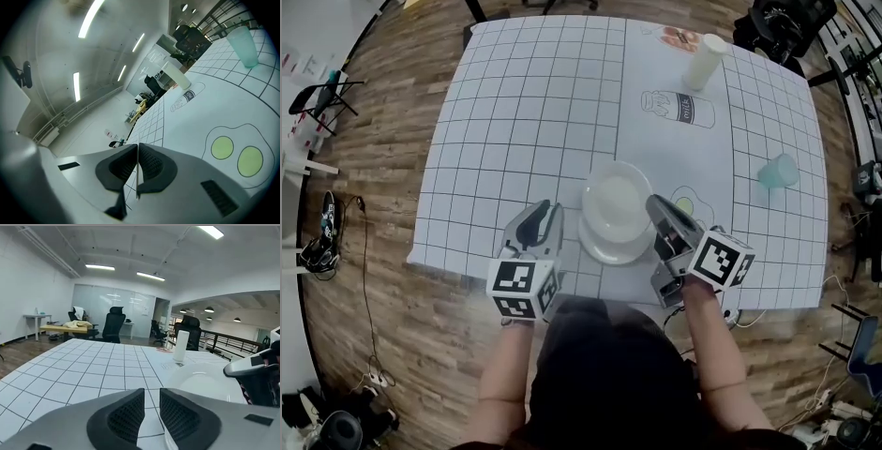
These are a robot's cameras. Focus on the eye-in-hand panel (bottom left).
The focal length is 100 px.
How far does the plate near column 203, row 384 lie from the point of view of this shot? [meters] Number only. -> 0.167
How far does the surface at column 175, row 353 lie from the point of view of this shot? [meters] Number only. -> 0.539
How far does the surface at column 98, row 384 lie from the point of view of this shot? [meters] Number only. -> 0.266
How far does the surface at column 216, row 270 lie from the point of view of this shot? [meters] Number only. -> 2.351
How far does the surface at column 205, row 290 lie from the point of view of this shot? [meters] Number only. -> 2.948
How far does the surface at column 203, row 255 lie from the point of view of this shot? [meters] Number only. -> 2.570
